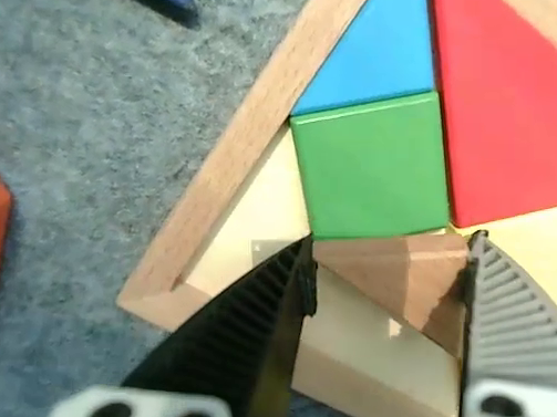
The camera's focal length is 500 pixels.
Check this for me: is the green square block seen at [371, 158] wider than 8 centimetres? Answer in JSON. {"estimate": false}
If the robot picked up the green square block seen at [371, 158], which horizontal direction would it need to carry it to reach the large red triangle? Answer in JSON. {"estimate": "right"}
